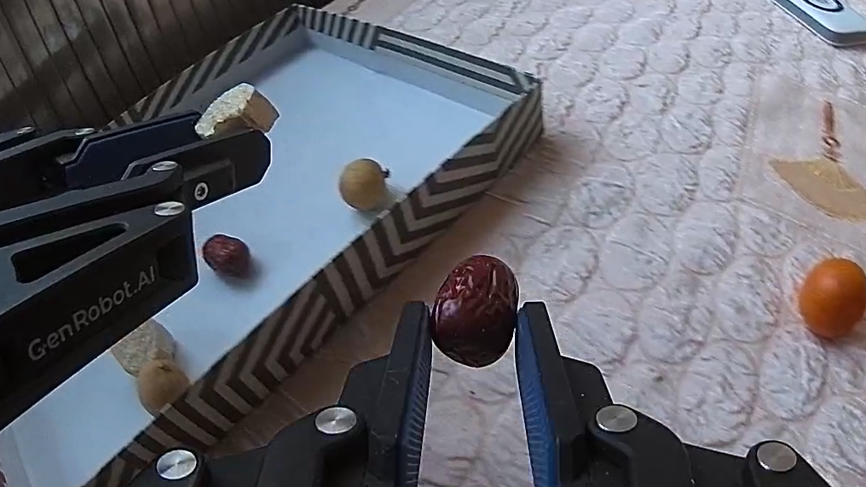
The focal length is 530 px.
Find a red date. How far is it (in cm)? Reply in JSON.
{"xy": [474, 310], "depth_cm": 11.6}
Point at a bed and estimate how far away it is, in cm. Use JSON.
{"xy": [672, 110], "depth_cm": 28.7}
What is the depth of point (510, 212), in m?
0.245
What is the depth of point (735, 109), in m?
0.280
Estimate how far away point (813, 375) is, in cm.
16.2
